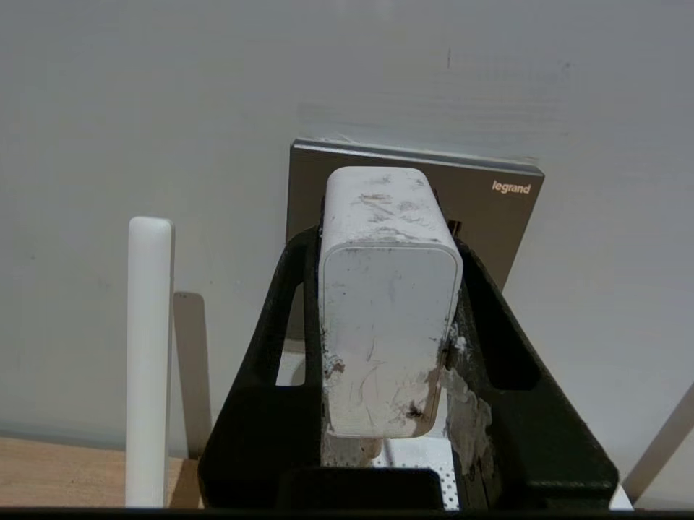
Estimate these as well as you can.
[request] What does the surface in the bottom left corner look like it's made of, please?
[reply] Light brown wood
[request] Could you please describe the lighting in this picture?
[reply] Rather dim, with visible shadows
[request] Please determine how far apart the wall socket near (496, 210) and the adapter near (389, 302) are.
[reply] Somewhere around 10.1 cm.
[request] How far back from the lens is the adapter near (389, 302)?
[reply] The camera is 10.1 cm from the adapter near (389, 302).
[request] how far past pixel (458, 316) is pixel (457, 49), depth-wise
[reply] Pixel (457, 49) sits 5.6 cm further back.
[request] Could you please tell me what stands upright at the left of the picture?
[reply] It is a slim, plain white upright piece with a rounded top.
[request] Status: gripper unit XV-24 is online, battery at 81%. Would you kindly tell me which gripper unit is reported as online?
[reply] XV-24
